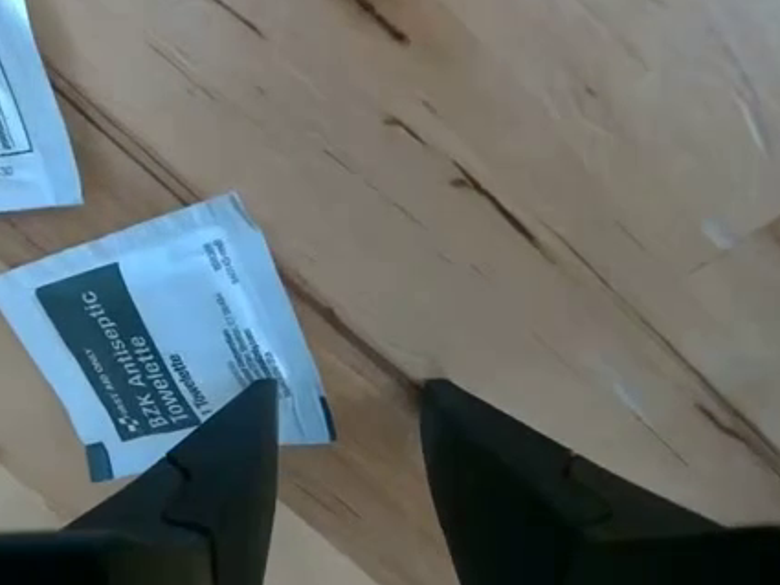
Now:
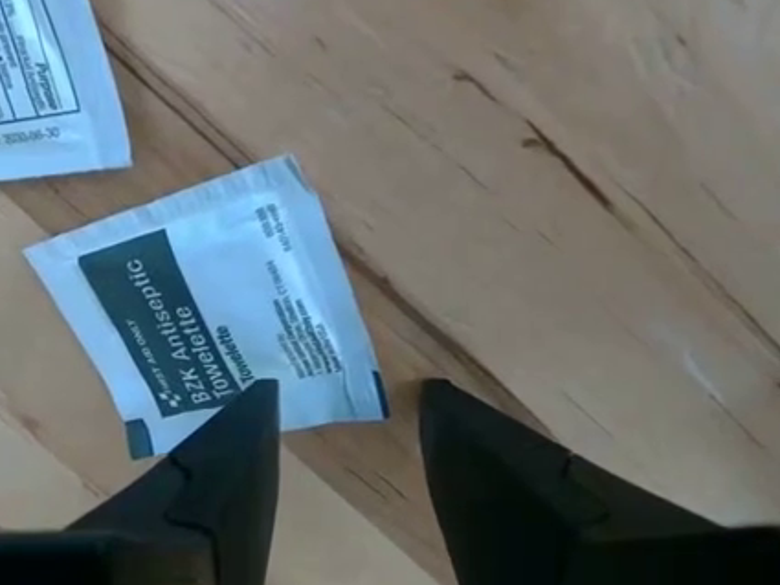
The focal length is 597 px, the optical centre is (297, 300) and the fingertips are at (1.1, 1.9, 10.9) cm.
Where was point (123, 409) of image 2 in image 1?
[83, 434]
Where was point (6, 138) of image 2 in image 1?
out of view
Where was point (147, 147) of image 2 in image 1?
[97, 185]
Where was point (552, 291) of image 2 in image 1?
[486, 320]
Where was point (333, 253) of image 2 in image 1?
[278, 286]
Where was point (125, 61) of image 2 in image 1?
[75, 103]
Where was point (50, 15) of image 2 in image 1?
[1, 61]
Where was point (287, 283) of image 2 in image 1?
[235, 314]
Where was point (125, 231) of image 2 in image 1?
[80, 264]
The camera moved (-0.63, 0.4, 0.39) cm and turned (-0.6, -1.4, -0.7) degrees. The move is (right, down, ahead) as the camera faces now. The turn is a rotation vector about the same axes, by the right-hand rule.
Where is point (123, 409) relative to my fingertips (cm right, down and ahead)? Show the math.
Match in image 1: (83, 434)
Lens distortion: small
Corrected for the turn = (83, 434) rotated by (0.6, 1.4, 0.7) degrees = (98, 424)
Shift in x = 98 − 123 = -25 px
Pixels from centre = 98 − 297 = -199 px
Depth = (focal length × move right − pixels from centre × move ahead) ÷ shift = (597 × (-0.63) − (-199) × 0.39) ÷ (-25) = (-376.11 − (-77.61)) ÷ (-25) = -298.5 ÷ (-25) = 11.9 cm
Right of the camera = (x − centre x) × depth ÷ focal length = (123 − 297) × 11.9 ÷ 597 = -3.5 cm
Down from the camera = (y − centre y) × depth ÷ focal length = (409 − 300) × 11.9 ÷ 597 = 2.2 cm
From the fingertips = (right, down, depth) − fingertips = (-3.5, 2.2, 11.9) − (1.1, 1.9, 10.9) = (-4.6, 0.3, 1.0) cm
Would closing now pinch that exact spot? maybe
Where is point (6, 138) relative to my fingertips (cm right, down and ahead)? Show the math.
Match in image 1: out of view, so can't triangulate
Depth ≈ 10.3 cm
Right of the camera = (x − centre x) × depth ÷ focal length = (6 − 297) × 10.3 ÷ 597 = -5.0 cm
Down from the camera = (y − centre y) × depth ÷ focal length = (138 − 300) × 10.3 ÷ 597 = -2.8 cm
From the fingertips = (right, down, depth) − fingertips = (-5.0, -2.8, 10.3) − (1.1, 1.9, 10.9) = (-6.1, -4.7, -0.6) cm
Would closing now pinch that exact spot? no
